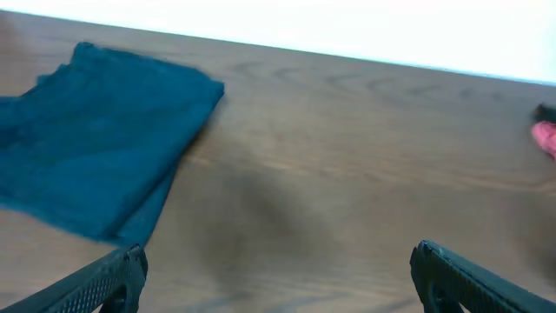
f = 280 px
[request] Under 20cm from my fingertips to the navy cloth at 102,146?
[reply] no
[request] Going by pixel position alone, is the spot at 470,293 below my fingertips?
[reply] yes
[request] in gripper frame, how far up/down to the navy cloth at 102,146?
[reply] down by 8.2cm
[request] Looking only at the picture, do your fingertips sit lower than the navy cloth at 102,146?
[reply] yes
